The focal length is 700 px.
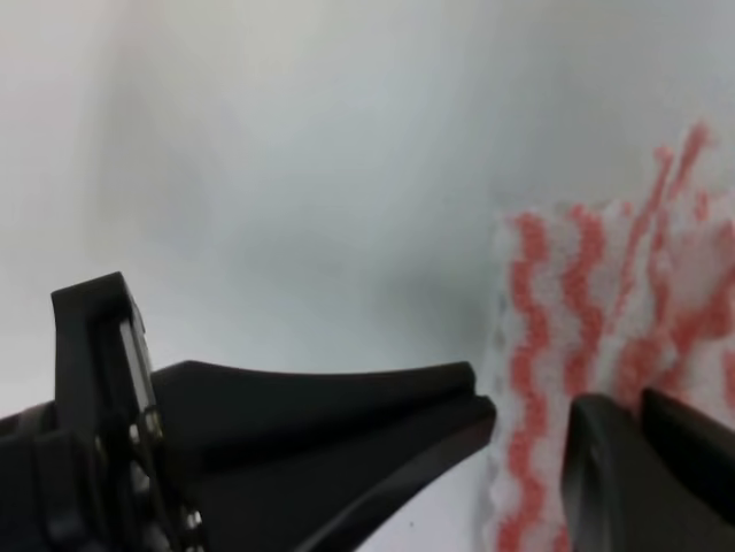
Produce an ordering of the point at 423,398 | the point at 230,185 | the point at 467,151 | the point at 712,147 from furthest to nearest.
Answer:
1. the point at 230,185
2. the point at 467,151
3. the point at 712,147
4. the point at 423,398

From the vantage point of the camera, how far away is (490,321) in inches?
7.67

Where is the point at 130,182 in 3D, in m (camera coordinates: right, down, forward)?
(-0.088, -0.045, 0.277)

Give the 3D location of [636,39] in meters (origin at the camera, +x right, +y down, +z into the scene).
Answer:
(0.071, -0.064, 0.177)

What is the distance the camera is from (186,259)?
0.259m

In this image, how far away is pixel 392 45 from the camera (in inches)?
8.47

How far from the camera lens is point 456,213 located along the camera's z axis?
20.2 cm

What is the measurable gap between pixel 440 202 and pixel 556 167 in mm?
34

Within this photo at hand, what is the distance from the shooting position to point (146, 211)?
0.890ft

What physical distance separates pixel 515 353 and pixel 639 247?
0.041 m

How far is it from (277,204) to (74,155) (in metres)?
0.112

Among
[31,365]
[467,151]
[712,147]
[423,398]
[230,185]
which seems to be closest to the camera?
[423,398]

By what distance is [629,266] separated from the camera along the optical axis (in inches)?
6.83

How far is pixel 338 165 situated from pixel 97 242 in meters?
0.119

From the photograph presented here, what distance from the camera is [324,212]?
8.93 inches

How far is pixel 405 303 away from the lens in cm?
21.0

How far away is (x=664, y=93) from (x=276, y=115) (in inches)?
4.82

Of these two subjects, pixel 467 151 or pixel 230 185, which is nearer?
pixel 467 151

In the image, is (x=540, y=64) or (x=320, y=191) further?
(x=320, y=191)

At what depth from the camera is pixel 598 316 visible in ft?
0.581

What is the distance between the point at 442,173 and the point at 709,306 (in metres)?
0.080

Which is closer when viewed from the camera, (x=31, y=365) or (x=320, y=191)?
(x=320, y=191)

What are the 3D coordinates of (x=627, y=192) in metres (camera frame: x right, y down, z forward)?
(0.069, -0.026, 0.177)
